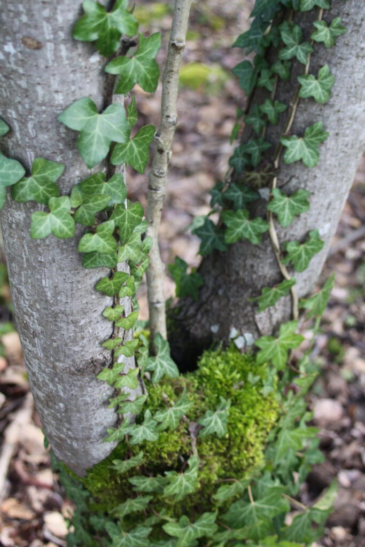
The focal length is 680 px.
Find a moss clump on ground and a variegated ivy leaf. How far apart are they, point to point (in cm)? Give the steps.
Moss clump on ground: at (182, 442), depth: about 61.3 cm
Variegated ivy leaf: at (95, 129), depth: about 42.6 cm
Gap across the image: about 25.0 cm
Depth gap = 61.3 - 42.6 = 18.7 cm
Distance = sqrt(gap across the image^2 + depth gap^2) = sqrt(25.0^2 + 18.7^2) = 31.2 cm
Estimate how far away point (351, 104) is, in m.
0.565
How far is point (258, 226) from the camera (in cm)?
61.5
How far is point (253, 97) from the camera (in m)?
0.612
